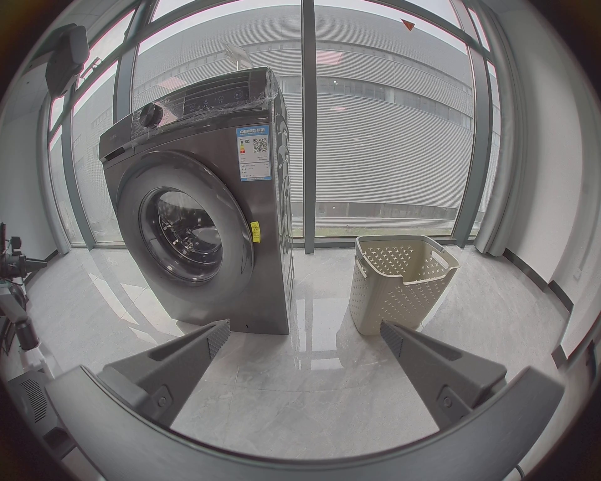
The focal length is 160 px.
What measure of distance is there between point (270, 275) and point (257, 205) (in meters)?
0.197

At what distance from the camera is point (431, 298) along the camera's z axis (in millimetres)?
491

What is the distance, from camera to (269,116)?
0.259 meters

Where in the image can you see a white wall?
(563, 188)

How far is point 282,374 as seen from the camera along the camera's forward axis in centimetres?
46.6

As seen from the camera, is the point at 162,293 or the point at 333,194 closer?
the point at 162,293

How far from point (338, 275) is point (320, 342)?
448 millimetres

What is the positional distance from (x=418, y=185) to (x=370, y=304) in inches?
41.66

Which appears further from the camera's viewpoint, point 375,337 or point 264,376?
point 375,337

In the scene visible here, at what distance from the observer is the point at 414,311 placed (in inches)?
20.45

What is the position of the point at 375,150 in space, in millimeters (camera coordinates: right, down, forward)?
(484, -582, 921)

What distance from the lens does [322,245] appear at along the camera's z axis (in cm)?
123.5

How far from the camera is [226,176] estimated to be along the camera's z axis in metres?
0.313

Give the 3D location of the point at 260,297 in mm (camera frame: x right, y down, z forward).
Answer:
(-129, 183, 483)

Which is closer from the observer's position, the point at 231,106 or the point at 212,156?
the point at 231,106

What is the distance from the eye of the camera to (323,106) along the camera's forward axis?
2.582 ft

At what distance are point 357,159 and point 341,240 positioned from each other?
0.599 meters

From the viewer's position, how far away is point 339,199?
1.100 metres
